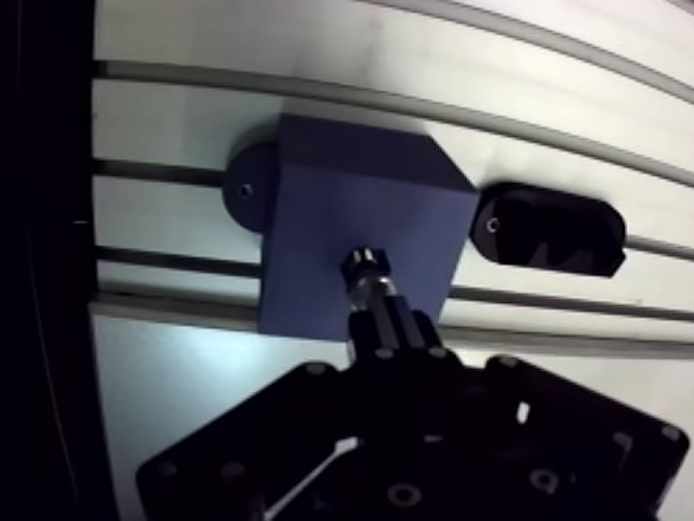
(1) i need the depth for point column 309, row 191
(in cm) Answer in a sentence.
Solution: Point column 309, row 191 sits about 18.6 cm away.
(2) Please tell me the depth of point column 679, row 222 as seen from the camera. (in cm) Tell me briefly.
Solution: Looks like 30.0 cm.
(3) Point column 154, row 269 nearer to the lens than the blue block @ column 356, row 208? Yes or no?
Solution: no
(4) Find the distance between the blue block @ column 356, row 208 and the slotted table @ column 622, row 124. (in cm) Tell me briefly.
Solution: Best guess: 17.5 cm.
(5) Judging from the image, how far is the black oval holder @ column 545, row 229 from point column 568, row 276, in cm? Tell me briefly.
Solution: Best guess: 6.9 cm.
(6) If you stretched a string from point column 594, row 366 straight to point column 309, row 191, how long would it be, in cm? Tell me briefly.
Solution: Close to 25.9 cm.
